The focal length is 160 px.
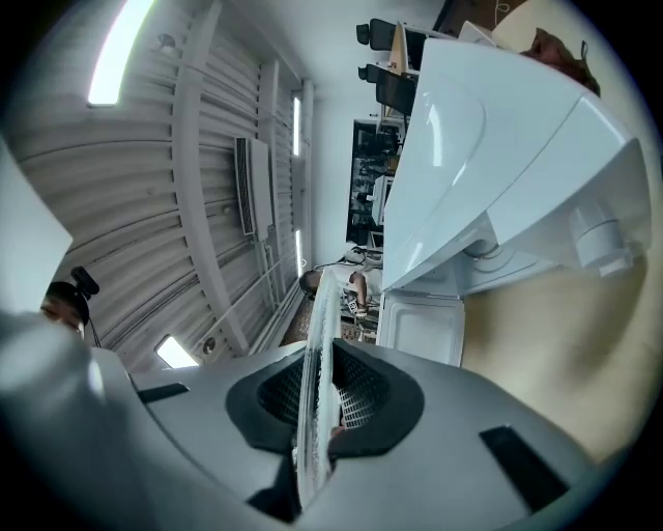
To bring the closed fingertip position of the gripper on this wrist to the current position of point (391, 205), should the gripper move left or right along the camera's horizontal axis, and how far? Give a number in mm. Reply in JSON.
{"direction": "right", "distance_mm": 169}

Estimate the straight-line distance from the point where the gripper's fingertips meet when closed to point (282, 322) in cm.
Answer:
376.2

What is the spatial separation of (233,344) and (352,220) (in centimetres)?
400.9

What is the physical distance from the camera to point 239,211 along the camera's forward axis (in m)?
2.14

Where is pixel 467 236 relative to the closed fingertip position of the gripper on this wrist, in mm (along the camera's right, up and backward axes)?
(133, 77, -6)

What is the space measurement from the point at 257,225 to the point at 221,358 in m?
2.34

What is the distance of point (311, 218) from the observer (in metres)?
4.34

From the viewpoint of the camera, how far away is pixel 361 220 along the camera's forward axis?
4211 mm

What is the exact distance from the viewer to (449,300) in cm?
35.3

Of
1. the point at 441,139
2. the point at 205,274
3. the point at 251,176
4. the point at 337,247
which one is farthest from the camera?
the point at 337,247

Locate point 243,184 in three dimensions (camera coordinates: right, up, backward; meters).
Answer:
(-1.233, 1.161, -1.979)

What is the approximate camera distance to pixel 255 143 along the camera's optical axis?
6.208 ft

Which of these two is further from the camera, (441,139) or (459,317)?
(459,317)

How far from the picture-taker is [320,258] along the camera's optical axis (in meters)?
4.87

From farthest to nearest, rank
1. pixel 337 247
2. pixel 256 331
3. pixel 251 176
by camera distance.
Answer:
pixel 337 247
pixel 256 331
pixel 251 176

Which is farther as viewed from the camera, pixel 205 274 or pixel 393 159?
pixel 393 159

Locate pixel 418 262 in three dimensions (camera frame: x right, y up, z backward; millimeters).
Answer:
(120, 1, -192)

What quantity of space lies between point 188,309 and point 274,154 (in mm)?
2890

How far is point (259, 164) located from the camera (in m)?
2.12

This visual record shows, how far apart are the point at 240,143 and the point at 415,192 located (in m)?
2.53

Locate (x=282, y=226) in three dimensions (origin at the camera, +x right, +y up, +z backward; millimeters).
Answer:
(-1104, 884, -3602)

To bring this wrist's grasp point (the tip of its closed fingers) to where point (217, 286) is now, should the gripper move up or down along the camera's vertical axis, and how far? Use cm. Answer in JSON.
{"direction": "down", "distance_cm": 24.4}

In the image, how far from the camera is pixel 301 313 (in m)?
3.96

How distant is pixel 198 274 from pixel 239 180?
1.42 m

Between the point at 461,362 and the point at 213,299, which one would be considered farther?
the point at 213,299

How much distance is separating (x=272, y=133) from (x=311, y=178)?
1.66 m

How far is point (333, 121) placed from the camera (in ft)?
10.26
